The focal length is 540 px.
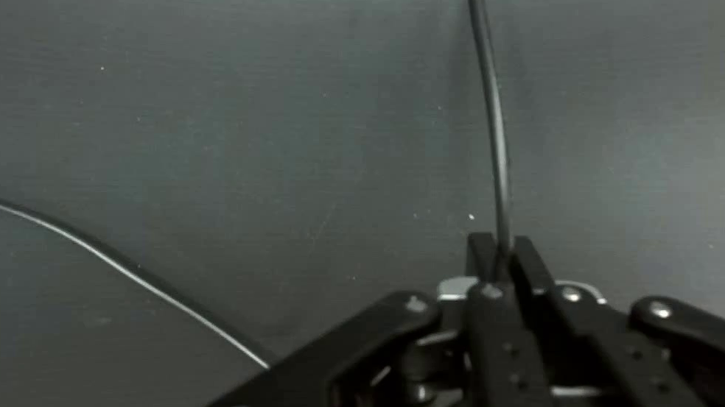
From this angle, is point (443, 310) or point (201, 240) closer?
point (443, 310)

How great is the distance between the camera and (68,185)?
0.275 meters

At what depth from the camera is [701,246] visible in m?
0.232

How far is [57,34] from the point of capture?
25.4cm

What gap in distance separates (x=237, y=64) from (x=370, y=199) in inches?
3.30

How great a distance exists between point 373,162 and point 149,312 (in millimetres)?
145

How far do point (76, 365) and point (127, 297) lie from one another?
0.057 meters

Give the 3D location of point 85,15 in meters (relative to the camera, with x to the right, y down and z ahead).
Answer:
(-0.121, -0.083, 0.249)

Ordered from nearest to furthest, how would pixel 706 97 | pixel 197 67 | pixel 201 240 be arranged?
pixel 706 97
pixel 197 67
pixel 201 240

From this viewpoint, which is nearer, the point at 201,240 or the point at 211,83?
the point at 211,83

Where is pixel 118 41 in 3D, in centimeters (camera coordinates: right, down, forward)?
(-10.7, -7.2, 25.0)

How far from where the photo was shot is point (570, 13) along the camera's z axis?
8.46 inches

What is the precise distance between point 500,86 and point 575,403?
0.532 feet

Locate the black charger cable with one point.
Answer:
[495, 122]

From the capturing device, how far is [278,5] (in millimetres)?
234

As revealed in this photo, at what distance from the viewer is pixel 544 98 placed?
0.226m

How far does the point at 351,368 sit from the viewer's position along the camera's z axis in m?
0.099

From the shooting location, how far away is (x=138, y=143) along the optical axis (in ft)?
0.862
